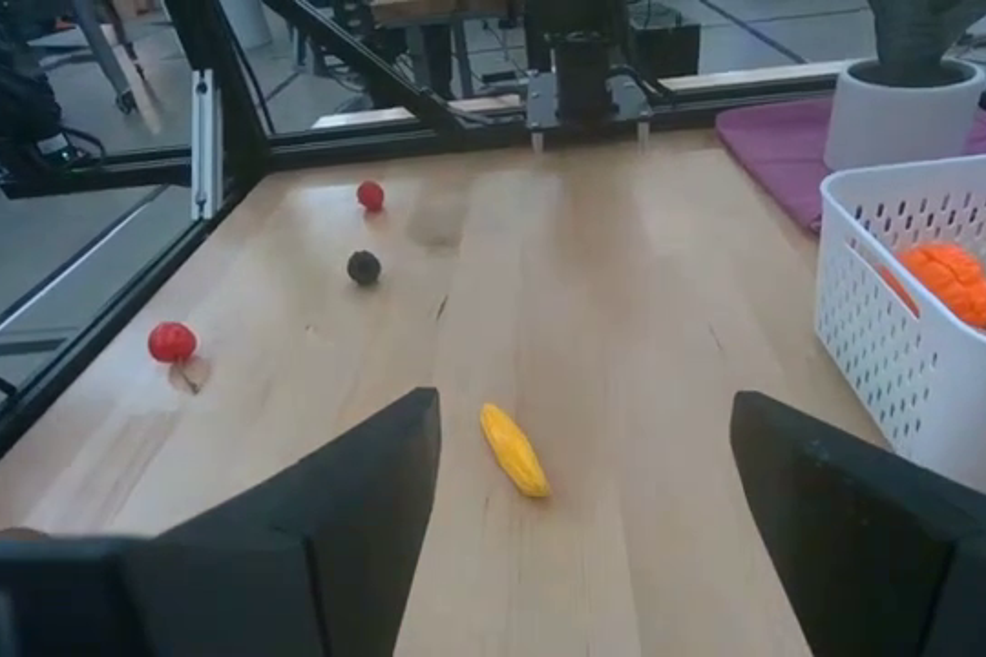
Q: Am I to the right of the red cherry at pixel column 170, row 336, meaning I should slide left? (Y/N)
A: Y
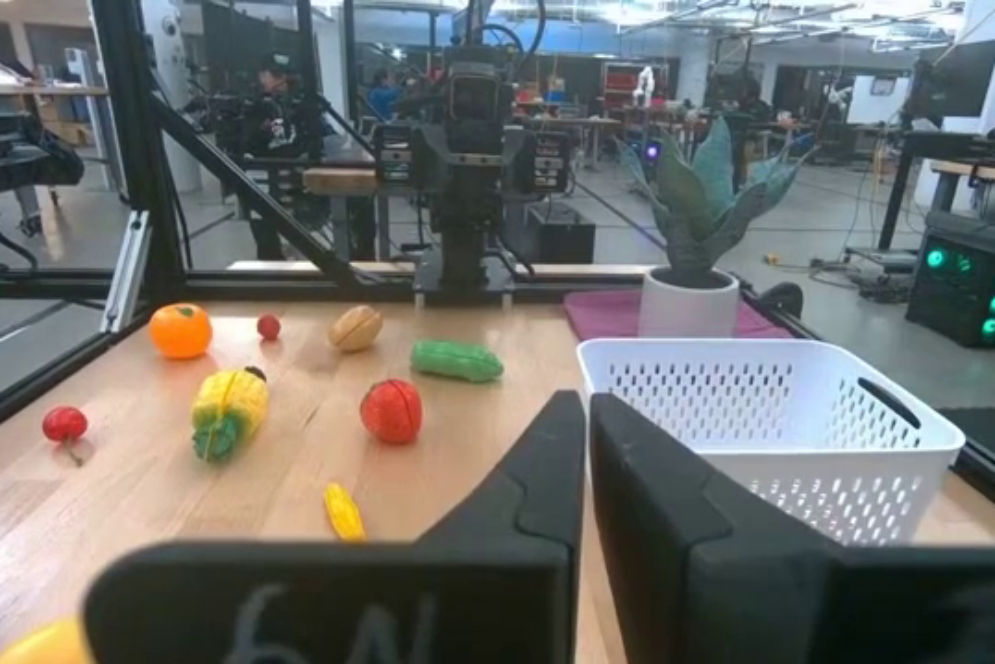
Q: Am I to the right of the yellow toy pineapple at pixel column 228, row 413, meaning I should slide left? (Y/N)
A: Y
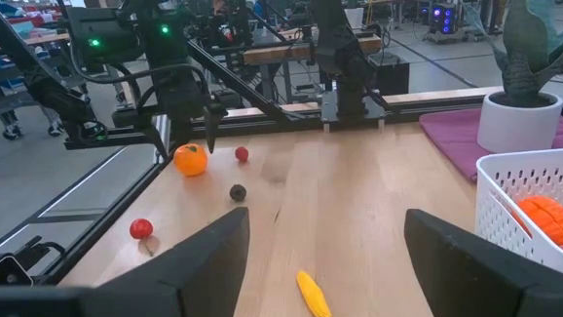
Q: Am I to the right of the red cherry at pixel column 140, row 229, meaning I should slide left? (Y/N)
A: Y
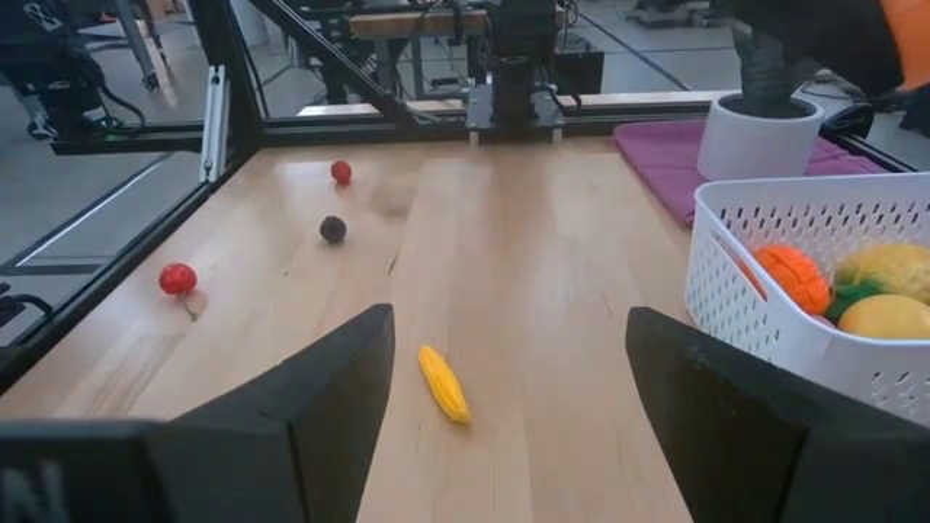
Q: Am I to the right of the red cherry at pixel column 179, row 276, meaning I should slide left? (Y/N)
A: Y
